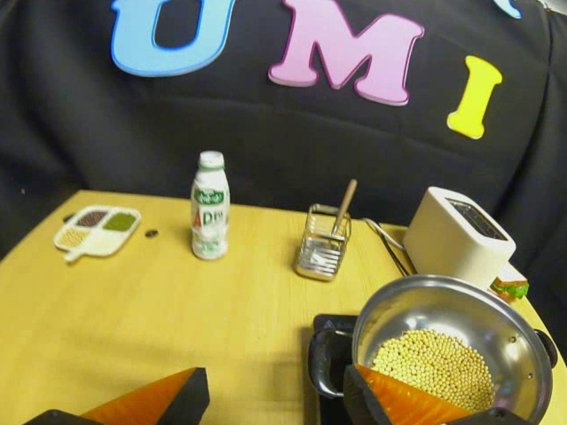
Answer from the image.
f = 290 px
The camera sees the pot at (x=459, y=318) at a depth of 309 mm.
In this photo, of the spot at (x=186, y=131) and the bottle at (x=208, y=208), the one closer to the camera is the bottle at (x=208, y=208).
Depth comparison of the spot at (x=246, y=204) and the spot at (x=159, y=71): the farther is the spot at (x=246, y=204).
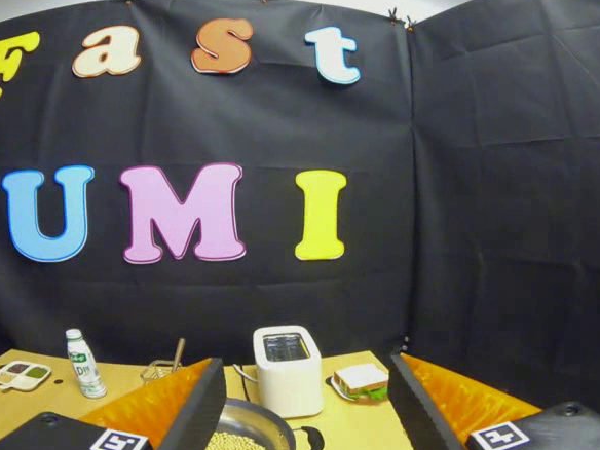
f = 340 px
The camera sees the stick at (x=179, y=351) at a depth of 683 mm.
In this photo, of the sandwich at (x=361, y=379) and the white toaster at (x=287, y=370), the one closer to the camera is the white toaster.
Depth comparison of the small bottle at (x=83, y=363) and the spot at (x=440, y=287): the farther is the spot at (x=440, y=287).
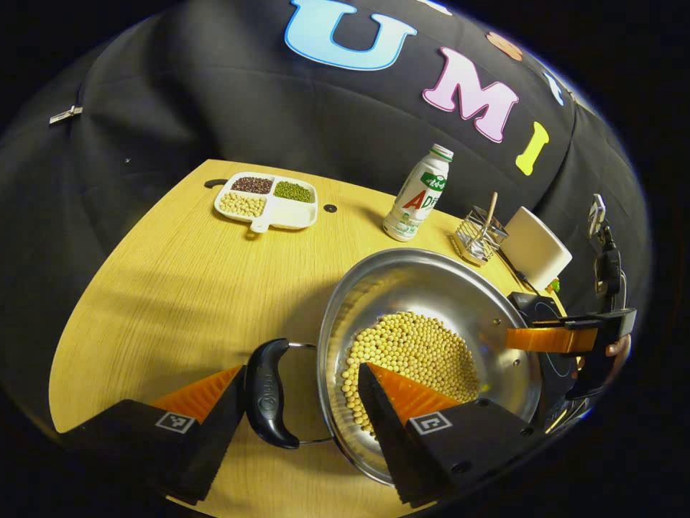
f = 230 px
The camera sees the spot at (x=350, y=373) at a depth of 193 mm.
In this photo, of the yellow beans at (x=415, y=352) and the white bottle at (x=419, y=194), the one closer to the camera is the yellow beans.
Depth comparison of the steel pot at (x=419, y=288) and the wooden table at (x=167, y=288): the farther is the steel pot.
